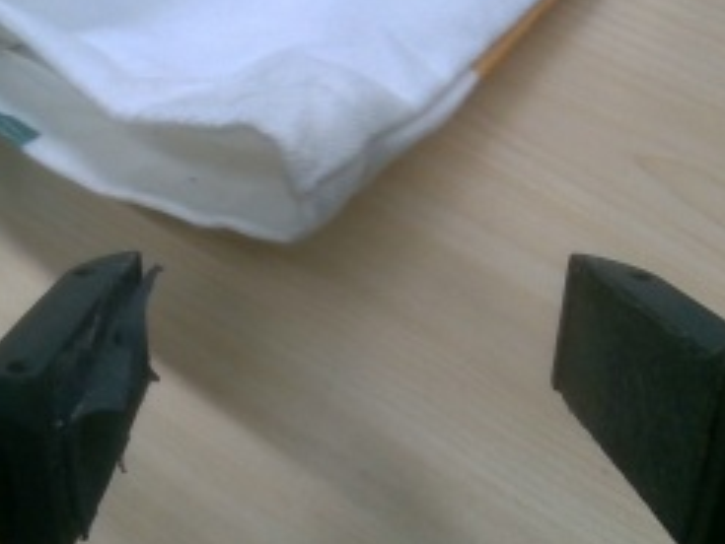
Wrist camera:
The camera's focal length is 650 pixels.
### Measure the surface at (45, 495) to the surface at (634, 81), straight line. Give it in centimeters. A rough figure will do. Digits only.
22

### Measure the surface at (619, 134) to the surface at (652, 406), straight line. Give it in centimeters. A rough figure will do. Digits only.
15

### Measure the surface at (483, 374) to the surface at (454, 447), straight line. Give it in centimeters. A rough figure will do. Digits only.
2

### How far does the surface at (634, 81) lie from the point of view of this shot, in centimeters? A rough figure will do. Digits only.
22

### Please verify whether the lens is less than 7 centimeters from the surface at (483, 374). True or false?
false

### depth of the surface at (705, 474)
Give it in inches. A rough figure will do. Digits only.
3

